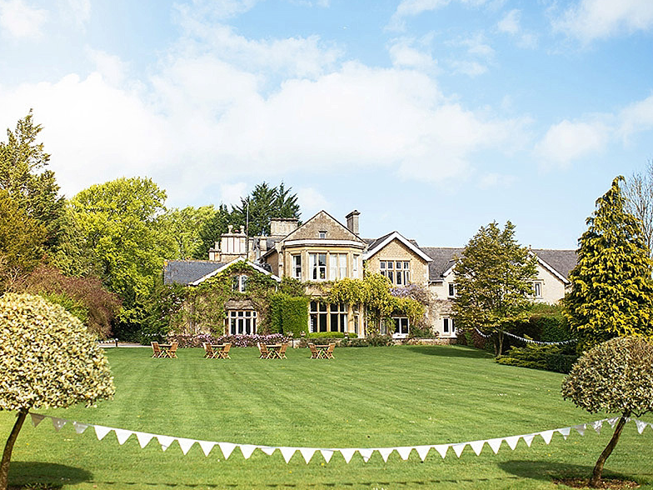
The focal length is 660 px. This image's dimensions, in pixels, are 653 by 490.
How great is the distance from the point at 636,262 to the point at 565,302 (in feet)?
10.2

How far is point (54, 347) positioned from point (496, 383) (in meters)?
16.3

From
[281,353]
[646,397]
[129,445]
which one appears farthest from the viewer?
[281,353]

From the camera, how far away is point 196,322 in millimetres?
42065

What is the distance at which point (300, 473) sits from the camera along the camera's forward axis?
9043mm

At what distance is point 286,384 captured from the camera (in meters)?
19.9

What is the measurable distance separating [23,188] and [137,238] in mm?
9103

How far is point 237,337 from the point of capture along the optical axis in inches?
1624

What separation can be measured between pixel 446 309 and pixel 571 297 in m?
22.0

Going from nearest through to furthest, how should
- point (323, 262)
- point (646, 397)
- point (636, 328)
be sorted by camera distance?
point (646, 397) < point (636, 328) < point (323, 262)

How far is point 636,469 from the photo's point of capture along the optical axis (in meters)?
9.61

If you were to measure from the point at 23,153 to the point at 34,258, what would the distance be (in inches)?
431

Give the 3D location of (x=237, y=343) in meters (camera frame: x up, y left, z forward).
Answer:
(-6.15, 5.52, 40.92)

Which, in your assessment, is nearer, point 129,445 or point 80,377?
point 80,377

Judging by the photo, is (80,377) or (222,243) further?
(222,243)

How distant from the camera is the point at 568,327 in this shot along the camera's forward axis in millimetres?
30090

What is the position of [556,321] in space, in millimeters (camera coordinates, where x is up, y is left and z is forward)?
(-3663, -11057, 31778)

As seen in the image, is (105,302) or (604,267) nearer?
(604,267)

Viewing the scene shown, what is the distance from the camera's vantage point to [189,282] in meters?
44.1

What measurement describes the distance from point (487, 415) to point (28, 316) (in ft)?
32.2

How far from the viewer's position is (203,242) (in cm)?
7364

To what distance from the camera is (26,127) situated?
48697 millimetres

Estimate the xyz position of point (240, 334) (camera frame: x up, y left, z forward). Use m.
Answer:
(-5.79, 5.57, 42.48)
